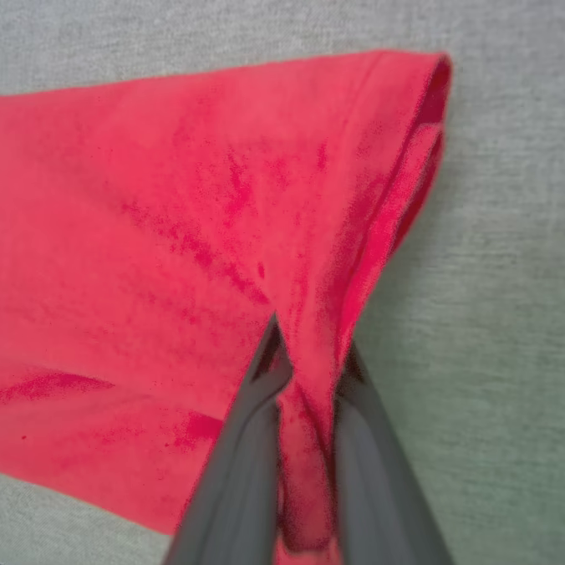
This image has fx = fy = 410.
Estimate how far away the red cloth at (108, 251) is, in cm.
14.3
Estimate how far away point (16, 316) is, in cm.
15.1
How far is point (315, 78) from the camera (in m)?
0.101
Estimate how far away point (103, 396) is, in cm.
14.6
